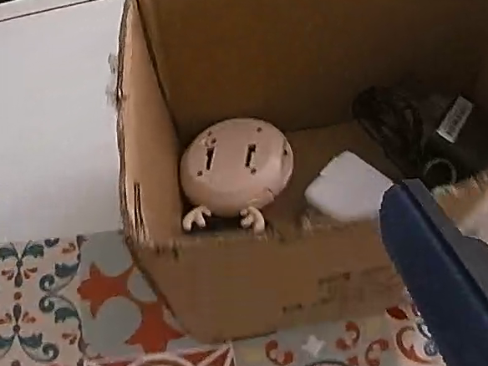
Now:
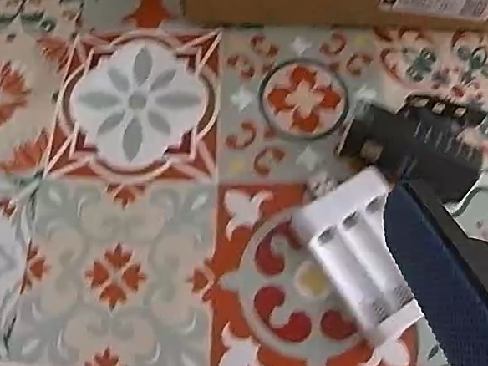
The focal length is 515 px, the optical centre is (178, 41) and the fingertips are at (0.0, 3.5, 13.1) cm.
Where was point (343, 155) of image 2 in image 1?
out of view
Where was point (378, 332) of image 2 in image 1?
out of view
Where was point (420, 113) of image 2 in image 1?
out of view
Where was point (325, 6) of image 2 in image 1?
[335, 307]
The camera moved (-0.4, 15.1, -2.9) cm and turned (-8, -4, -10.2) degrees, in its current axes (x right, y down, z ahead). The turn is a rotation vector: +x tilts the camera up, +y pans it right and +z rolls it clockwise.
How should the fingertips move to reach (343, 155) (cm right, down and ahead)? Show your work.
In image 1: out of view, so can't triangulate
Estimated depth ≈ 24.6 cm
Right of the camera ≈ 8.3 cm
Down from the camera ≈ 5.8 cm
From the fingertips = (right, down, depth) - fingertips = (8.3, 5.8, 24.6) - (0.0, 3.5, 13.1) = (8.3, 2.3, 11.5) cm
Between the fingers? no
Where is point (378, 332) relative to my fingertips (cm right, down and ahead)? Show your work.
In image 1: out of view, so can't triangulate
Estimated depth ≈ 18.0 cm
Right of the camera ≈ 8.4 cm
Down from the camera ≈ 12.2 cm
From the fingertips = (right, down, depth) - fingertips = (8.4, 12.2, 18.0) - (0.0, 3.5, 13.1) = (8.4, 8.7, 4.9) cm
Between the fingers? no
